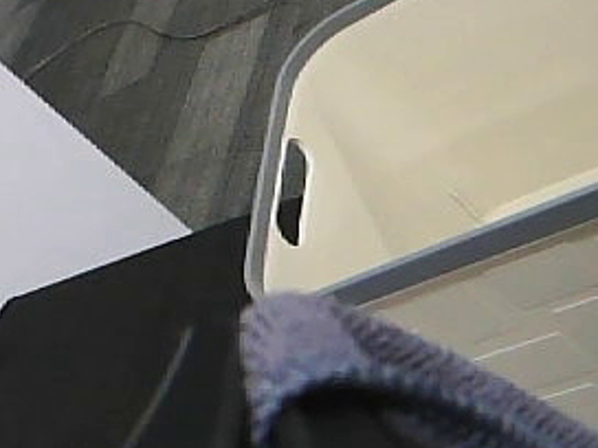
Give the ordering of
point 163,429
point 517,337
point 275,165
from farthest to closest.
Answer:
point 275,165
point 517,337
point 163,429

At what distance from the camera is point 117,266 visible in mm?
1099

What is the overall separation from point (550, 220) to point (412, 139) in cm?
28.1

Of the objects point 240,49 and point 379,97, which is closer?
point 379,97

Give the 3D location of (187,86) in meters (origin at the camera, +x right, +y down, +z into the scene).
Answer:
(-0.281, -0.347, 2.719)

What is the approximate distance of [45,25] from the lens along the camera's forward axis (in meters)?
3.701

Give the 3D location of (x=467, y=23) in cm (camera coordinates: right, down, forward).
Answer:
(11.1, -13.3, 71.4)

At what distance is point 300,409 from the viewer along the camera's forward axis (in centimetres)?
9.7

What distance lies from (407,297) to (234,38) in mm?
2220

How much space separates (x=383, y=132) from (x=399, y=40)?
7.1 cm

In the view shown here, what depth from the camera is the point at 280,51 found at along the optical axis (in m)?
2.514

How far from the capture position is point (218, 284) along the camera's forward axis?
3.163 ft

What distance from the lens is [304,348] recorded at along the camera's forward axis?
4.28 inches

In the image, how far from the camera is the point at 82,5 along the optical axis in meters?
3.575

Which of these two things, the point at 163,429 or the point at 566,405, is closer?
the point at 163,429

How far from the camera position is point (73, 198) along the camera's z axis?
1463mm

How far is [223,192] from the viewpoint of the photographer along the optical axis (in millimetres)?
2314

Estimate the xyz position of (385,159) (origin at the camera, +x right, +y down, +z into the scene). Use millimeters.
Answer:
(62, -46, 774)

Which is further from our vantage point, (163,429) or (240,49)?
(240,49)

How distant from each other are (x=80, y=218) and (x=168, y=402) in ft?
4.555

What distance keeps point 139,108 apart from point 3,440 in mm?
1859

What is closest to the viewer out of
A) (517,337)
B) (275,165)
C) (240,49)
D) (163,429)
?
(163,429)

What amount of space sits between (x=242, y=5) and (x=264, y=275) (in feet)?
7.401
